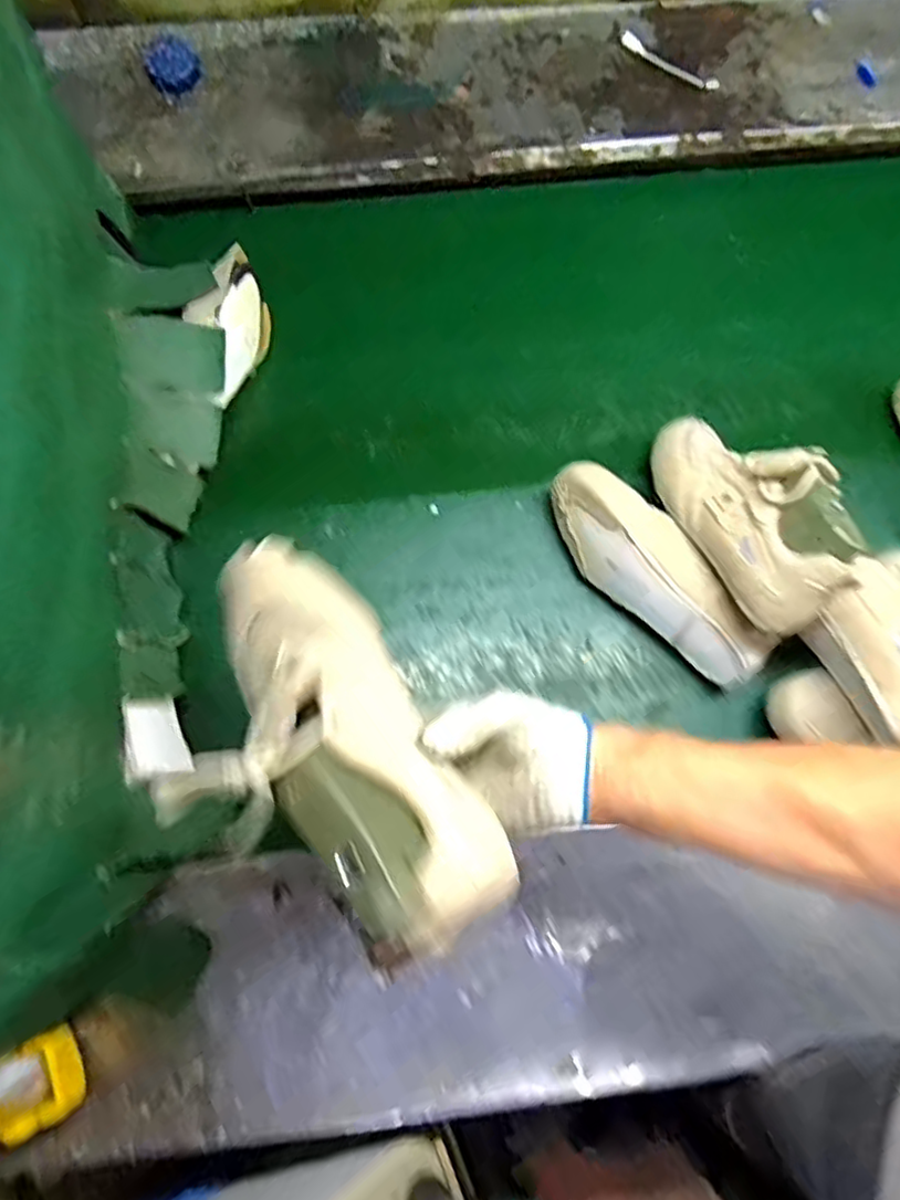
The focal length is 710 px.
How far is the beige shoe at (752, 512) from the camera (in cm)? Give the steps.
Opposite edges: (670, 422), (817, 617)
True size across the view: about 24.1 cm
Apparent size = sqrt((817 - 670)^2 + (617 - 422)^2) = 244 px
Distance = focal length * true size / apparent size = 710 * 24.1 / 244 = 70.1 cm
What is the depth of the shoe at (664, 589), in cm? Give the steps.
Opposite edges: (550, 485), (765, 662)
True size across the view: about 28.8 cm
Apparent size = sqrt((765 - 550)^2 + (662 - 485)^2) = 278 px
Distance = focal length * true size / apparent size = 710 * 28.8 / 278 = 73.6 cm
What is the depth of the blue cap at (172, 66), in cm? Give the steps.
Opposite edges: (151, 41), (192, 90)
True size across the view: about 7.8 cm
Apparent size = sqrt((192 - 151)^2 + (90 - 41)^2) = 64 px
Distance = focal length * true size / apparent size = 710 * 7.8 / 64 = 86.5 cm
